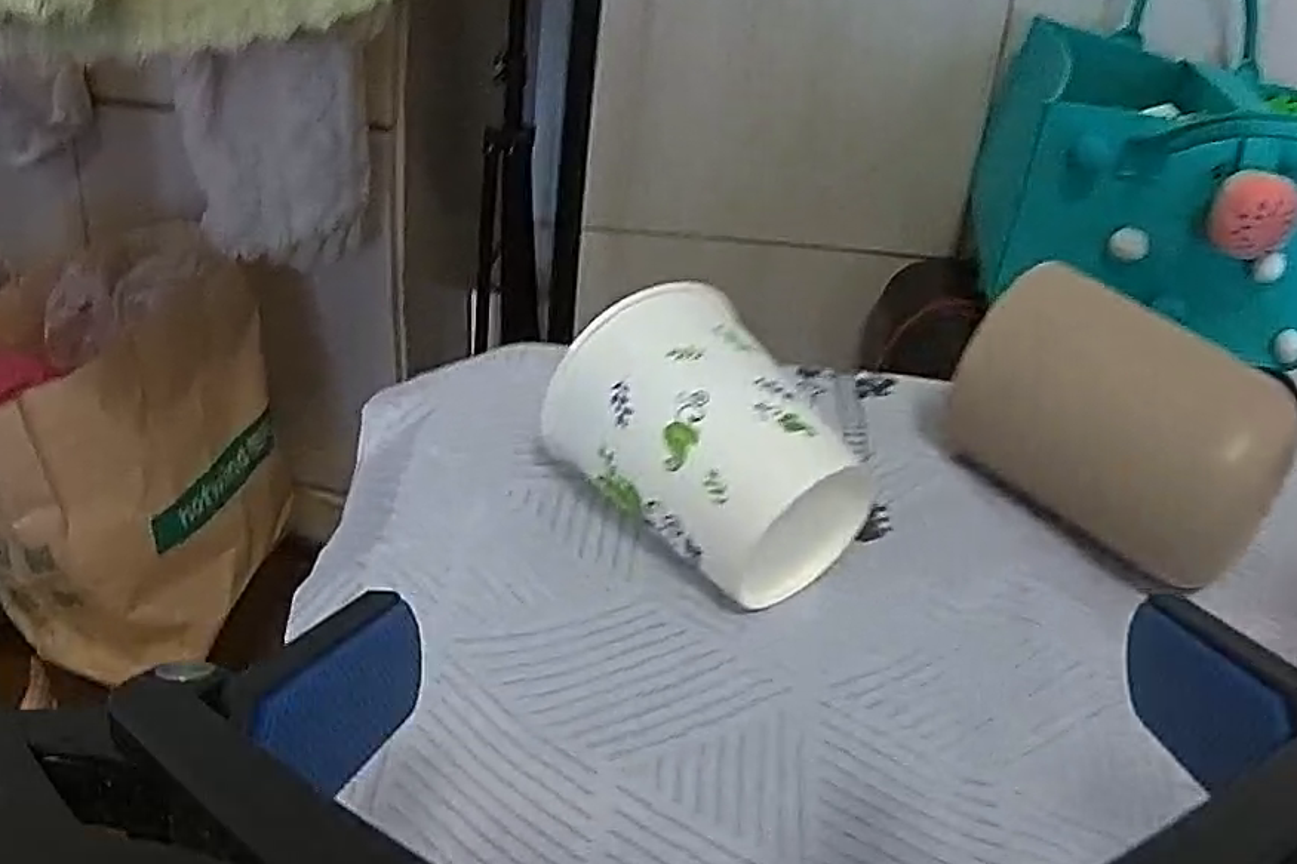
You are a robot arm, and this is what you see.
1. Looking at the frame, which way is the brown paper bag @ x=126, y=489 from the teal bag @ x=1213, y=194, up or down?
down
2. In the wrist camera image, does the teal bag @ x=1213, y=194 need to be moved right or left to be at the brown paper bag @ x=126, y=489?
left
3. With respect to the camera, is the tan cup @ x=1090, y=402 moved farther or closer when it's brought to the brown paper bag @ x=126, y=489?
farther
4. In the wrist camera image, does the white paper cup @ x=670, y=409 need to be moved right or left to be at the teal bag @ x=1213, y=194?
right
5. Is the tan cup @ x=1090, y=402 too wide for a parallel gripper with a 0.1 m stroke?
no
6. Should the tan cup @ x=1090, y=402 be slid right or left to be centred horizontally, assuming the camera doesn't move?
left
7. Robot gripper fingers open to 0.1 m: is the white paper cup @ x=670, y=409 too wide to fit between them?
no
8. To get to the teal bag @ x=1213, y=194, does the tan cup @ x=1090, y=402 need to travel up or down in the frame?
up
